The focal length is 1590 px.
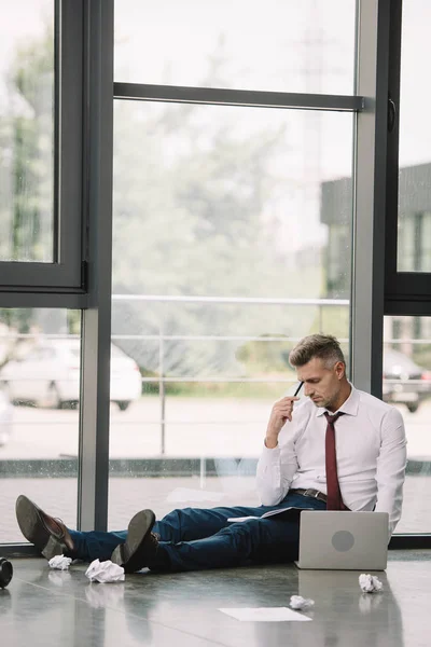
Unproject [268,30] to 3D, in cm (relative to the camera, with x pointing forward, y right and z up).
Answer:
(692, 23, 127)

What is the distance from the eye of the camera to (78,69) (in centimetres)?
662

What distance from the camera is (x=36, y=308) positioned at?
657cm

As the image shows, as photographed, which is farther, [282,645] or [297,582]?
[297,582]

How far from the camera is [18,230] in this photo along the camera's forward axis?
21.6 feet

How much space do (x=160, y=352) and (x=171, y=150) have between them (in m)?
0.87

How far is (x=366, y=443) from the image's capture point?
6.26m

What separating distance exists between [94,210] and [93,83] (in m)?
0.53

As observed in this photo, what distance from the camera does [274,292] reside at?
702cm

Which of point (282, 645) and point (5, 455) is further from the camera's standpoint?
point (5, 455)

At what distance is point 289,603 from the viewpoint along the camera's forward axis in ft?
16.9

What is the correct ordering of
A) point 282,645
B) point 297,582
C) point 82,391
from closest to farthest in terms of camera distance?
point 282,645 < point 297,582 < point 82,391

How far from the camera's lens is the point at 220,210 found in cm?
694

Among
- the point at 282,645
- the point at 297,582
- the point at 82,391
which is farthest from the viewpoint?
the point at 82,391

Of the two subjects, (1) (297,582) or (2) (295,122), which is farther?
(2) (295,122)

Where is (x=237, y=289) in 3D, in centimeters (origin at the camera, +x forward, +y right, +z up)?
(697, 10, 15)

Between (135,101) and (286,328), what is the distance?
3.94ft

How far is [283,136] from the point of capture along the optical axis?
7004 millimetres

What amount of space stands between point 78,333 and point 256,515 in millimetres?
1100

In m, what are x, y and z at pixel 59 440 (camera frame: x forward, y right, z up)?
(6.68, -0.65, -0.49)

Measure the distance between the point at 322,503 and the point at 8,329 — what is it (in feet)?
4.83

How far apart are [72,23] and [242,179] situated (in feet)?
3.32

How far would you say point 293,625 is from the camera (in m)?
4.75
